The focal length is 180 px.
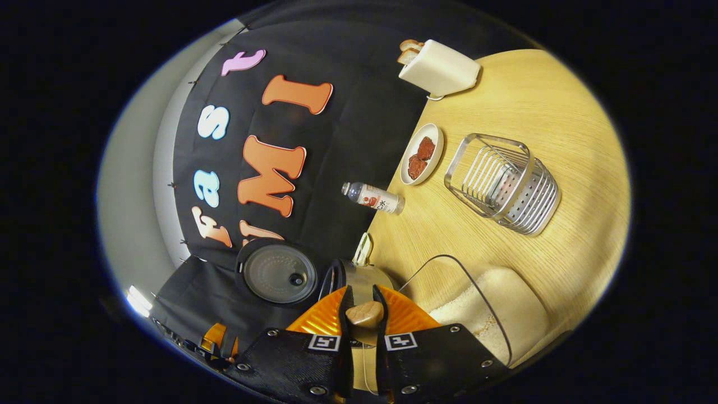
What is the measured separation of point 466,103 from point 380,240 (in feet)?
1.988

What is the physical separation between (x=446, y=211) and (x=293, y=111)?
0.681 meters

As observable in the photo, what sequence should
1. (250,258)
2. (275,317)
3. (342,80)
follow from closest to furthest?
(250,258)
(342,80)
(275,317)

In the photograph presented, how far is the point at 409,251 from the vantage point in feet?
1.444

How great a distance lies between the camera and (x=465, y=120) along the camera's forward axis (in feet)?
1.122

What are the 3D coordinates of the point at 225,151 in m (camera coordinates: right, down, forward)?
(-0.637, -0.292, 0.636)

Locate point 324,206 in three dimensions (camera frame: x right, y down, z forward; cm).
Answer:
(-16.1, 0.4, 80.3)

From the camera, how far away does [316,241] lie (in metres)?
0.897

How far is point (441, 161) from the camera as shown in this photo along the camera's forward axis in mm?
406

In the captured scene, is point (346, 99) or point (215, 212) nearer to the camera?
point (346, 99)

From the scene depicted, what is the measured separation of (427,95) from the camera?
581 millimetres

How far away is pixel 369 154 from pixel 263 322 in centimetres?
116.1

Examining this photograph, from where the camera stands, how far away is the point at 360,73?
534 millimetres

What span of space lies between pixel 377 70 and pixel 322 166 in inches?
20.92

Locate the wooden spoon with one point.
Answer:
(364,312)

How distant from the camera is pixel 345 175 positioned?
2.434ft

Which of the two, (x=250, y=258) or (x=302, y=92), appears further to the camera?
(x=302, y=92)

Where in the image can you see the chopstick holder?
(505, 185)

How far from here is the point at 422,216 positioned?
0.444 metres

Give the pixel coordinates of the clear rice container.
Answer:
(493, 303)
